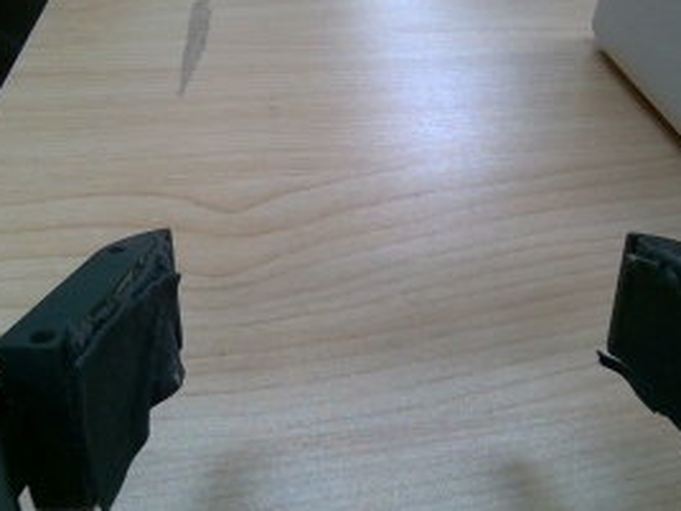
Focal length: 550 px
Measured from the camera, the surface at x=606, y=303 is 5.8in away.
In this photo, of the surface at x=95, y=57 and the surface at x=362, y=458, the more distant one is the surface at x=95, y=57.
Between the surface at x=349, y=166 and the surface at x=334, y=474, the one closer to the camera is the surface at x=334, y=474.
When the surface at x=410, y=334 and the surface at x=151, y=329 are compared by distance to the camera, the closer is the surface at x=151, y=329.
